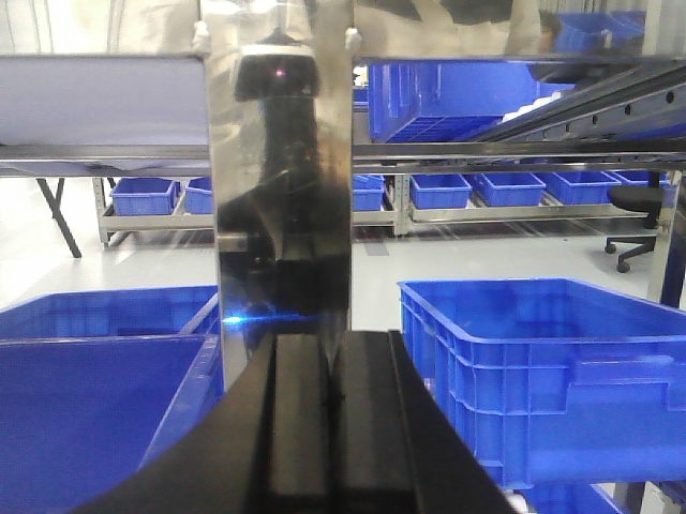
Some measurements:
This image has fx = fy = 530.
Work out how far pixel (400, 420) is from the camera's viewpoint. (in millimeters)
It's about 85 mm away.

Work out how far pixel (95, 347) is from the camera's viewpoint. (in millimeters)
It's about 485 mm away.

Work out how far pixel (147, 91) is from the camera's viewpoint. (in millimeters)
It's about 255 mm away.

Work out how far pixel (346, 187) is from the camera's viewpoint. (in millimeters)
It's about 156 mm away.

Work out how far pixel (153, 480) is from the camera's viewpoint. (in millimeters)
It's about 68 mm away.

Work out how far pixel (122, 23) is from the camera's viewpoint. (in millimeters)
It's about 141 mm away.

